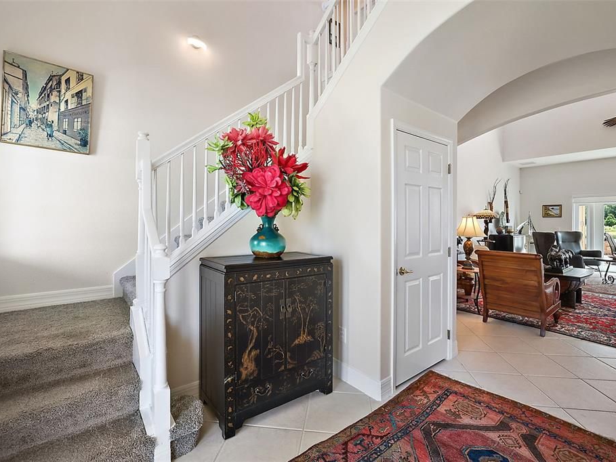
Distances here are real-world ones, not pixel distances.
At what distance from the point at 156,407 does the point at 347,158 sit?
2.06 m

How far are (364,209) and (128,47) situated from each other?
2.69m

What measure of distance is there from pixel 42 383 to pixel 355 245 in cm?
207

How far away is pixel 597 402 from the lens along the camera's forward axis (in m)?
2.06

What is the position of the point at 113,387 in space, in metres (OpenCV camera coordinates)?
(-1.08, 0.87, 1.64)

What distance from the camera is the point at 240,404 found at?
1799mm

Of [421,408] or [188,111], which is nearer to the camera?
[421,408]

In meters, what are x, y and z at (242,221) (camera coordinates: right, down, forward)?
(-0.52, -0.07, 2.36)

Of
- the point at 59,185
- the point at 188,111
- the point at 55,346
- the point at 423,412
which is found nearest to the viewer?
the point at 55,346

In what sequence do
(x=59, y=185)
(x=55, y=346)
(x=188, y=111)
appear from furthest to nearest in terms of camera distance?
1. (x=188, y=111)
2. (x=59, y=185)
3. (x=55, y=346)

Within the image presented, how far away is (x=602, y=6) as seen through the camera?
169 cm

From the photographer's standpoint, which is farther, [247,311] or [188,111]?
[188,111]

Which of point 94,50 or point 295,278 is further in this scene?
point 94,50

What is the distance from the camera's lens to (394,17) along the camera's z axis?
2.02 meters

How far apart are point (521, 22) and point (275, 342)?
8.37 ft

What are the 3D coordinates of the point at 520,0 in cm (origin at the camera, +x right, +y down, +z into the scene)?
(120, -131, 164)

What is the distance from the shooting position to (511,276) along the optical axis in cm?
355

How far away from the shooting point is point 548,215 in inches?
320

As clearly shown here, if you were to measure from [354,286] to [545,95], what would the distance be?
8.66 feet

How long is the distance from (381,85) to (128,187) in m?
2.41

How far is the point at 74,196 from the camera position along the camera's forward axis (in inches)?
99.9

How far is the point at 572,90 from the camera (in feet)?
8.62

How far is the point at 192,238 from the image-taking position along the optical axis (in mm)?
2129
